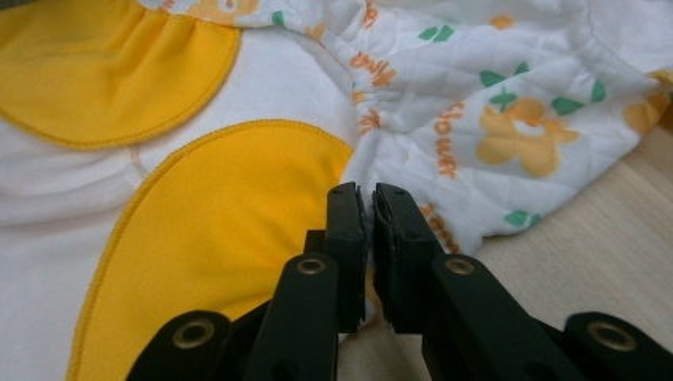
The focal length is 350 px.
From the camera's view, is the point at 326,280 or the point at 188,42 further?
the point at 188,42

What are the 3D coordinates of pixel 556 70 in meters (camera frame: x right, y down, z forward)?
(0.060, -0.032, 0.093)

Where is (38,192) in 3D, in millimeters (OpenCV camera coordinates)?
(-118, 1, 136)

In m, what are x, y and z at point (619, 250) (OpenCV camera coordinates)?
(0.085, 0.018, 0.103)

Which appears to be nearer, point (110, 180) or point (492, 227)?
point (492, 227)

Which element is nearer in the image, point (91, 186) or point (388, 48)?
point (388, 48)

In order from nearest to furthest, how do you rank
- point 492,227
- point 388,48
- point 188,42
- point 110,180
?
point 492,227 < point 388,48 < point 110,180 < point 188,42

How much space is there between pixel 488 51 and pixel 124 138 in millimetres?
134

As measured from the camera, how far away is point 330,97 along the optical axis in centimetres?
11.9

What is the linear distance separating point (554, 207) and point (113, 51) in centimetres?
18.5

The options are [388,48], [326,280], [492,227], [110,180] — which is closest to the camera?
[326,280]

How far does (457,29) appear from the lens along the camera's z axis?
104mm

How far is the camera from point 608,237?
0.342ft

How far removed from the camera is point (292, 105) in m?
0.122

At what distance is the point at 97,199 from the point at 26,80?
0.263ft

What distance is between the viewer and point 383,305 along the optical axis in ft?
0.257

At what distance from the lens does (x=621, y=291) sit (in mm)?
99

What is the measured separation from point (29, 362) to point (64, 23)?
0.504 feet

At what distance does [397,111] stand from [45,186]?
14.0 cm

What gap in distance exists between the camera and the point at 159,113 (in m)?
0.137

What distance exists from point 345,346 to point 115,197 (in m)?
0.098

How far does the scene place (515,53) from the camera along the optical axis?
9.6 centimetres

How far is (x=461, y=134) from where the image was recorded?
3.71 inches
